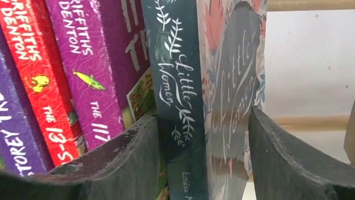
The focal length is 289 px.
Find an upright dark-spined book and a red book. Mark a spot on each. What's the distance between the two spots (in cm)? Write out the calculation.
Upright dark-spined book: at (172, 54), depth: about 10.6 cm
Red book: at (23, 33), depth: about 10.2 cm
Offset in the image plane: about 5.3 cm
Depth offset = 10.6 - 10.2 = 0.4 cm
Total distance = sqrt(offset in the image plane^2 + depth offset^2) = sqrt(5.3^2 + 0.4^2) = 5.3 cm
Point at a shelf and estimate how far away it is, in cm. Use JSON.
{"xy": [324, 0], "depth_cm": 21.9}
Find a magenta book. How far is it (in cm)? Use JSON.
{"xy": [94, 20], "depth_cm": 9.8}
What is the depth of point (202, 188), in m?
0.129
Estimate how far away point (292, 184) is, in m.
0.074
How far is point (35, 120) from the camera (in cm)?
12.1
